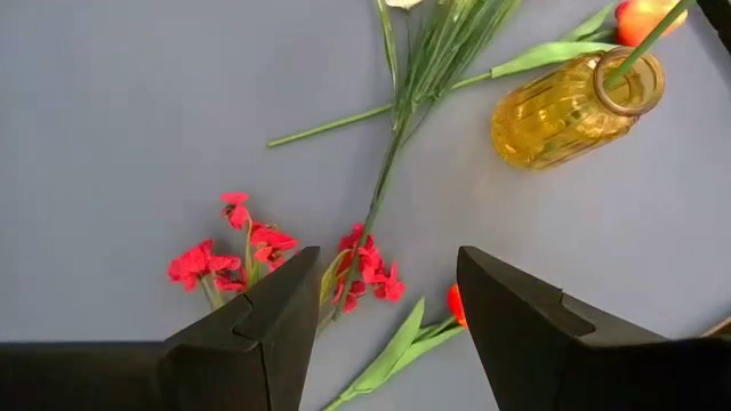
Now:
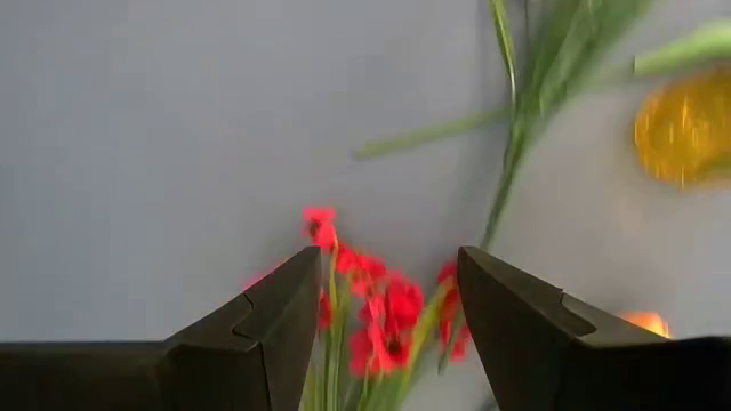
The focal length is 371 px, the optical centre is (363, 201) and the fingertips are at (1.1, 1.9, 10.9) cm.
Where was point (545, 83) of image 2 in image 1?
[419, 86]
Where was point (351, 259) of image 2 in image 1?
[262, 234]
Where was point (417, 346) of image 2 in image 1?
[321, 304]
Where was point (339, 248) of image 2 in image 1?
[253, 225]
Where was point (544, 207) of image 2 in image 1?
[418, 188]
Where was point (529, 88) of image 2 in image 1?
[406, 90]
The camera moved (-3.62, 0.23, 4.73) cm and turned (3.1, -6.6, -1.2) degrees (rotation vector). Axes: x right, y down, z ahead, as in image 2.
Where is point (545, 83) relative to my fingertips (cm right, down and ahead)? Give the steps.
Match in image 1: (419, 86)
Lens distortion: small
Without the rotation = (419, 86) rotated by (-3.1, 6.6, 1.2) degrees = (465, 107)
Shift in x = 465 − 545 = -80 px
Pixels from centre = 465 − 363 = 102 px
Depth = (focal length × move right − pixels from centre × move ahead) ÷ shift = (371 × (-3.62) − 102 × 4.73) ÷ (-80) = (-1343.02 − 482.46) ÷ (-80) = -1825.48 ÷ (-80) = 22.8 cm
Right of the camera = (x − centre x) × depth ÷ focal length = (545 − 363) × 22.8 ÷ 371 = 11.2 cm
Down from the camera = (y − centre y) × depth ÷ focal length = (83 − 201) × 22.8 ÷ 371 = -7.3 cm
From the fingertips = (right, down, depth) − fingertips = (11.2, -7.3, 22.8) − (1.1, 1.9, 10.9) = (10.1, -9.2, 11.9) cm
Between the fingers? no
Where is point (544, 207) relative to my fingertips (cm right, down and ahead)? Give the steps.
Match in image 1: (418, 188)
Lens distortion: small
Without the rotation = (418, 188) rotated by (-3.1, 6.6, 1.2) degrees = (463, 210)
Shift in x = 463 − 544 = -81 px
Pixels from centre = 463 − 363 = 100 px
Depth = (focal length × move right − pixels from centre × move ahead) ÷ shift = (371 × (-3.62) − 100 × 4.73) ÷ (-81) = (-1343.02 − 473) ÷ (-81) = -1816.02 ÷ (-81) = 22.4 cm
Right of the camera = (x − centre x) × depth ÷ focal length = (544 − 363) × 22.4 ÷ 371 = 10.9 cm
Down from the camera = (y − centre y) × depth ÷ focal length = (207 − 201) × 22.4 ÷ 371 = 0.4 cm
From the fingertips = (right, down, depth) − fingertips = (10.9, 0.4, 22.4) − (1.1, 1.9, 10.9) = (9.8, -1.5, 11.5) cm
Between the fingers? no
